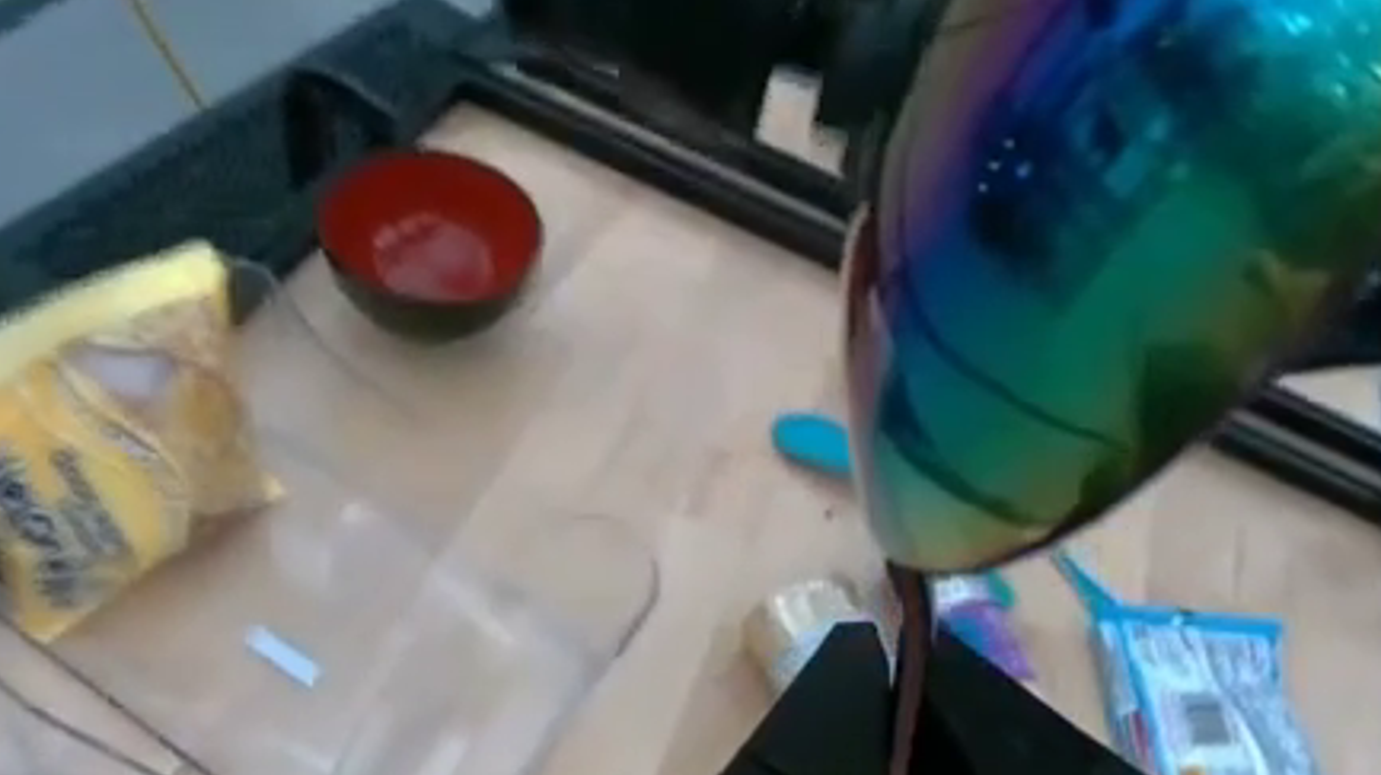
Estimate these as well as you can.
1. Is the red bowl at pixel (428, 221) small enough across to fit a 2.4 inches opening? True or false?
false
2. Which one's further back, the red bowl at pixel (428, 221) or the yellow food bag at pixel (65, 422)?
the red bowl
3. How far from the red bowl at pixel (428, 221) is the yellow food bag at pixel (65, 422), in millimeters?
239 millimeters
